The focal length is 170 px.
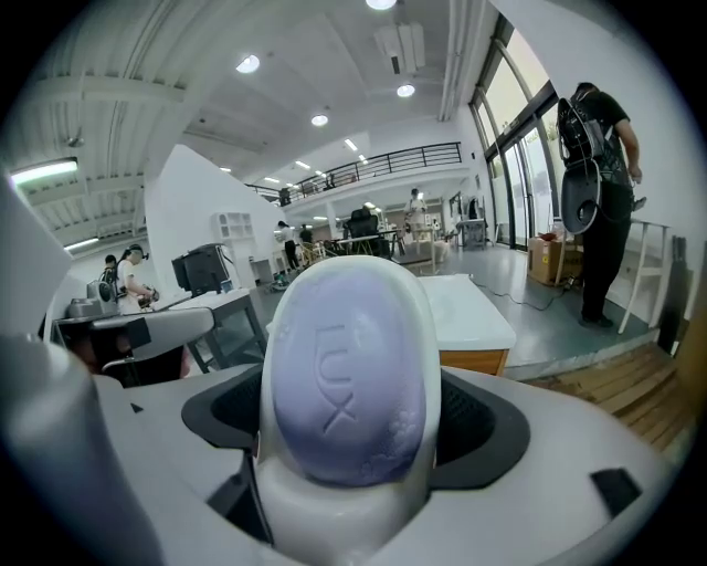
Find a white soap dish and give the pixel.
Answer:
(330, 514)

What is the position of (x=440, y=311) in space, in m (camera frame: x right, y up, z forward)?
(0.222, -0.065, 0.384)

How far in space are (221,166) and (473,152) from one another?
957.9cm

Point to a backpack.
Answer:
(597,144)

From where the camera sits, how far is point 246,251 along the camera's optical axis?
372.8 centimetres

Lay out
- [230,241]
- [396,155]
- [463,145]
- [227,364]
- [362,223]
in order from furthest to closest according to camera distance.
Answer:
[396,155] > [463,145] > [230,241] > [362,223] > [227,364]

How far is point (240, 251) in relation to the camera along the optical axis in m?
3.55

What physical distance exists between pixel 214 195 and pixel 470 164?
7113 mm

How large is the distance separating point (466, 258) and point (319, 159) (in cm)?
695.0

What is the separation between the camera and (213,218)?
2.92 metres

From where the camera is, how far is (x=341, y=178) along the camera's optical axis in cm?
611.6

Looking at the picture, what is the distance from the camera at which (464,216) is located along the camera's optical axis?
4499mm

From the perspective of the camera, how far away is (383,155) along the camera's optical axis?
5125 mm

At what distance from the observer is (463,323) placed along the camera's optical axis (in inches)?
12.50

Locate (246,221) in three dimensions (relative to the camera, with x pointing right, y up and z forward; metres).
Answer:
(-2.647, 1.623, 3.731)

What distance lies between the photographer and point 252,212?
12.889 ft

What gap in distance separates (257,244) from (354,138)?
214.06 inches

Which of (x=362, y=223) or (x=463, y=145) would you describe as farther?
(x=463, y=145)

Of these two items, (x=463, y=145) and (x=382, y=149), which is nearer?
(x=463, y=145)
